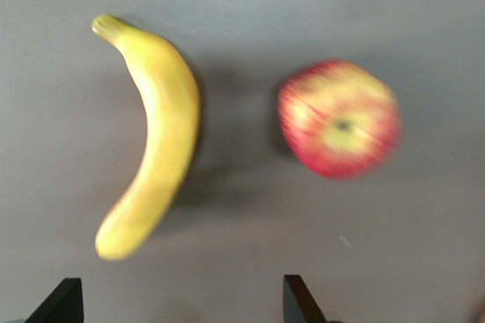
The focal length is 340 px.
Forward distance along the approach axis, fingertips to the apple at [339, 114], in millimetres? 41 mm.
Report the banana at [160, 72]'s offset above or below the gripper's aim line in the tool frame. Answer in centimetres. Up 11 cm.
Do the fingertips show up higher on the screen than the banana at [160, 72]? No.
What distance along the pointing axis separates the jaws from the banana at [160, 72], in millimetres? 74 mm.
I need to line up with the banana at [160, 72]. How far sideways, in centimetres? Left 2 cm.
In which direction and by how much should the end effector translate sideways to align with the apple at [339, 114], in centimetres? Right 9 cm.
